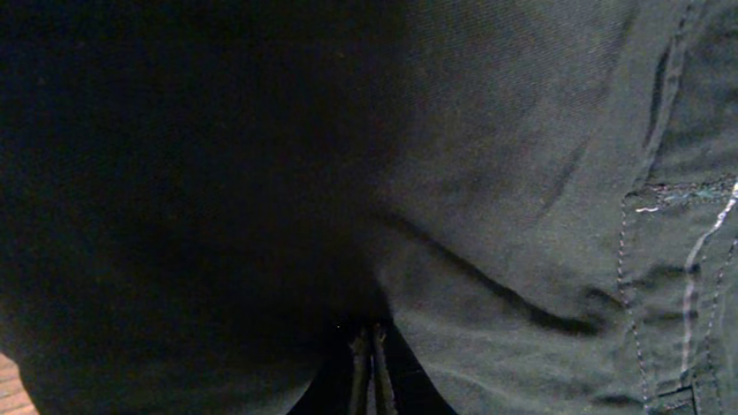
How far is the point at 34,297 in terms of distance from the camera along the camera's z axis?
69mm

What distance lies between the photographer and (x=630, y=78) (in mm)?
93

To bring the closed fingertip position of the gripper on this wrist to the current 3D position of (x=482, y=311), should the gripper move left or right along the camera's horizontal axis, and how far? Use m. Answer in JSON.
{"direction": "right", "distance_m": 0.030}

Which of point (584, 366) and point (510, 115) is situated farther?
point (584, 366)

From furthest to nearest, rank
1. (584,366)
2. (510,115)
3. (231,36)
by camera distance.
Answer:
(584,366) > (510,115) > (231,36)

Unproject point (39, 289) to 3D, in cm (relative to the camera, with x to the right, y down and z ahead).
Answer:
(-6.2, 1.5, 6.9)

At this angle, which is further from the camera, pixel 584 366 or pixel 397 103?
pixel 584 366

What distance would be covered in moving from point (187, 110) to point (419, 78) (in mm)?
44

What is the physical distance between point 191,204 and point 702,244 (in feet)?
0.455

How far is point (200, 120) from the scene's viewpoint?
0.068m

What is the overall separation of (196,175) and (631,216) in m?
0.110

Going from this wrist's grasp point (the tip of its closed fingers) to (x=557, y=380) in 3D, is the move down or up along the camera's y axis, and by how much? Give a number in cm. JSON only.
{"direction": "down", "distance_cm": 2.1}

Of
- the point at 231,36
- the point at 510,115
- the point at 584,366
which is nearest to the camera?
the point at 231,36

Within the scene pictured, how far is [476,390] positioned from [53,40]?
0.408 feet

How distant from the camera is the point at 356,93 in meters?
0.073

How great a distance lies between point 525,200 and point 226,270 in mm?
72

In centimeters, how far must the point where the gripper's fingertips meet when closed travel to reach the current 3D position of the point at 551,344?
5.6

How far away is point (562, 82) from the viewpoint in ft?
0.286

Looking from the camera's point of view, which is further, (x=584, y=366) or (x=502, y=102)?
(x=584, y=366)

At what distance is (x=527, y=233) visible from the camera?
96 millimetres

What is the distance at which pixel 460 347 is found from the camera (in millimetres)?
100

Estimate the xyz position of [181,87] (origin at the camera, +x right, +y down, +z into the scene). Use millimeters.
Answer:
(-33, -21, 65)

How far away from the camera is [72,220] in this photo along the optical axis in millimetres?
67

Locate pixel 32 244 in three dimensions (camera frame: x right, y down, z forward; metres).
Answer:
(-0.061, 0.007, 0.067)

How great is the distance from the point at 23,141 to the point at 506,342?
11.6cm

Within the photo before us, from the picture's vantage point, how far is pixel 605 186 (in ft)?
0.326

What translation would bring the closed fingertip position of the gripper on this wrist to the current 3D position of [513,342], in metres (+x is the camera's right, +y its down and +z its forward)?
(0.041, 0.004, 0.010)
